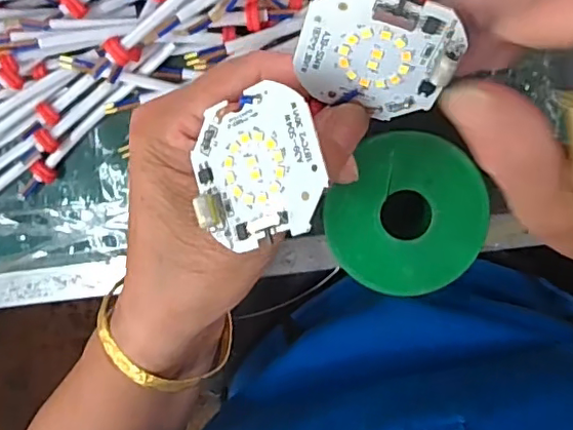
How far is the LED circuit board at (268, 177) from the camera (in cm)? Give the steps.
Endpoints: (257, 83), (257, 248)
True size ≈ 5.1 cm
Size in the image = 248 - 83 = 165 px
Focal length ≈ 580 px
Depth = focal length * true size / size in the image = 580 * 5.1 / 165 = 17.9 cm
